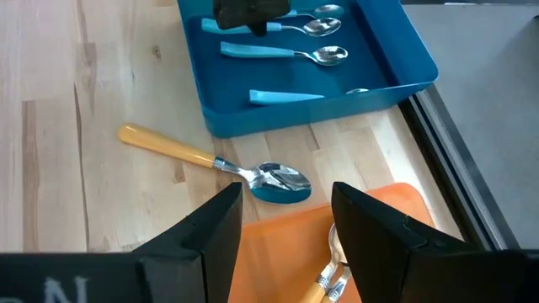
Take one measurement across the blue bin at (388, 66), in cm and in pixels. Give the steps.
Actual span ≈ 25.7 cm
Opposite edges: (194, 70), (414, 31)
Apparent span = √((414 - 194)² + (70 - 31)²) = 223 px
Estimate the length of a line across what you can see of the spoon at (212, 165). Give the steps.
Actual span ≈ 18.5 cm
Opposite edges: (122, 141), (310, 192)
Apparent span = √((310 - 122)² + (192 - 141)²) = 195 px
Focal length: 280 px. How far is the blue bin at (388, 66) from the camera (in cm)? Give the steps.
Distance = focal length × actual span / apparent span = 280 × 25.7 / 223 = 32.3 cm
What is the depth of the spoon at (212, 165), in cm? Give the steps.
Distance = focal length × actual span / apparent span = 280 × 18.5 / 195 = 26.6 cm
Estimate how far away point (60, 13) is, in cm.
29.9
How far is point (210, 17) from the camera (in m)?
0.339
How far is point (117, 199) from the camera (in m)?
0.243
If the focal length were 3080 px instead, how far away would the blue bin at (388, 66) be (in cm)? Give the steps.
Distance = focal length × actual span / apparent span = 3080 × 25.7 / 223 = 355.0 cm
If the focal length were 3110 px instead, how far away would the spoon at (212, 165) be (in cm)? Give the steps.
Distance = focal length × actual span / apparent span = 3110 × 18.5 / 195 = 295.1 cm
